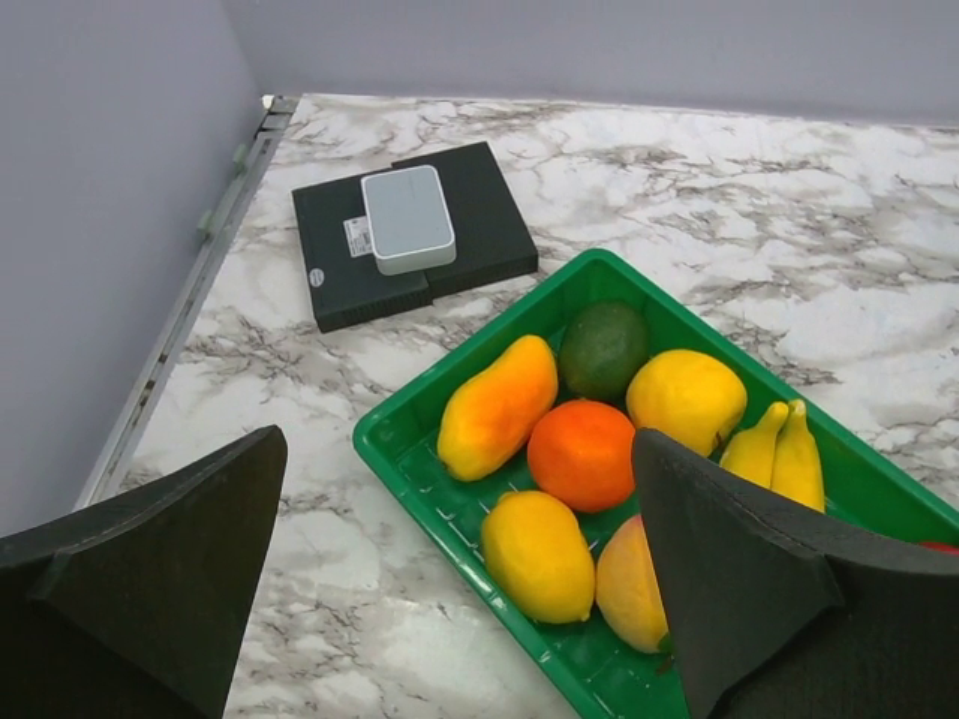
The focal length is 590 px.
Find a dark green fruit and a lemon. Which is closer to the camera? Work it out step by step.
Dark green fruit: pixel (604, 351), depth: about 41.6 cm
Lemon: pixel (537, 557), depth: about 34.3 cm
Comparison: 34.3 < 41.6
Closer to the camera: lemon
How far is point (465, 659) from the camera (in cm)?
37.5
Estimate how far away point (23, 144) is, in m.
0.41
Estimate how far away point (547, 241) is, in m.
0.55
